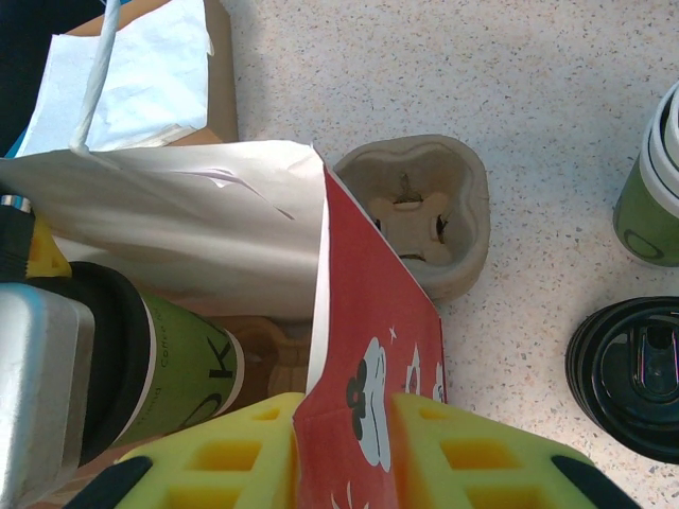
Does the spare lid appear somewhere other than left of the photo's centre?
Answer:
yes
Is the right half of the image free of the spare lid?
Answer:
no
